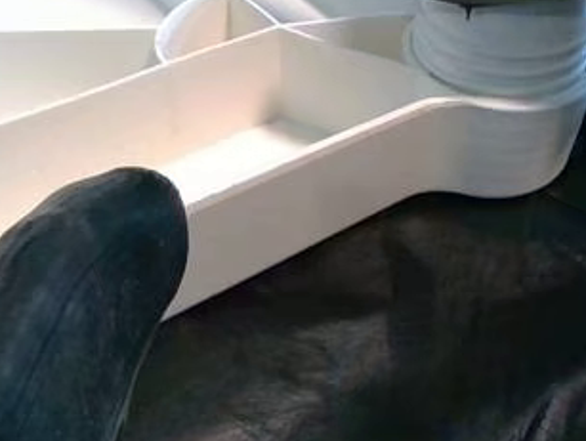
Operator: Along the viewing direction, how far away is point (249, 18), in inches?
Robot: 8.1 inches.
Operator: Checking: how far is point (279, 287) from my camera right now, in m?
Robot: 0.173 metres.
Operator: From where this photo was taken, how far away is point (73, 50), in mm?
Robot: 192 millimetres.
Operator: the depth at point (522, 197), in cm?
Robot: 19.0 centimetres.
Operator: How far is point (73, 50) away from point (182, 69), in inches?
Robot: 1.3 inches.
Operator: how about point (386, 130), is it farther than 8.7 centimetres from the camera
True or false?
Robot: True.
